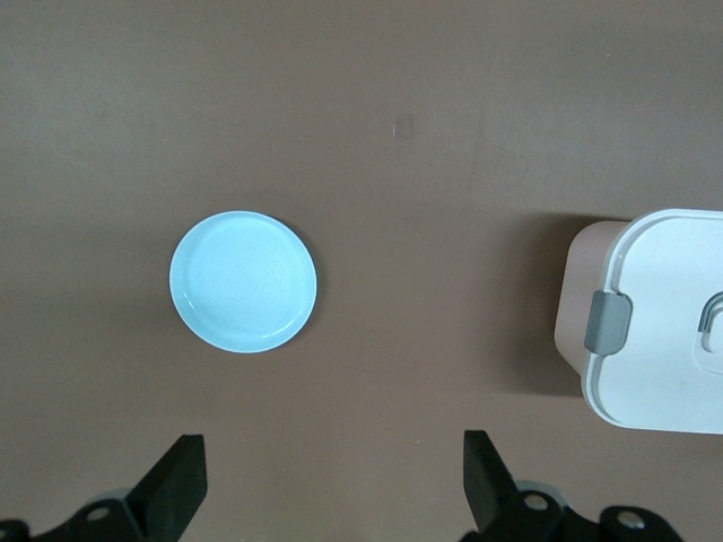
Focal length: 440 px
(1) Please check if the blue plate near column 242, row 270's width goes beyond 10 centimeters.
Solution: yep
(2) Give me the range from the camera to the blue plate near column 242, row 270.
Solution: 56.6 centimeters
